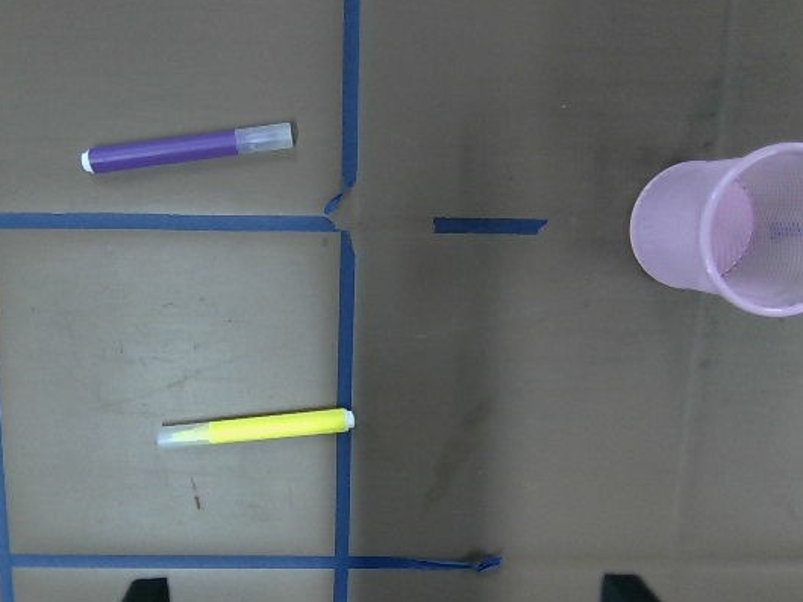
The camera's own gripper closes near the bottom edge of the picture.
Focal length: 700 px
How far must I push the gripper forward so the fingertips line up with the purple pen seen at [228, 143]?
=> Roughly 11.6 inches.
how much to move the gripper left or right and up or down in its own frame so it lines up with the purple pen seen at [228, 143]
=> You'd move 3.1 inches to the left and 5.7 inches up.
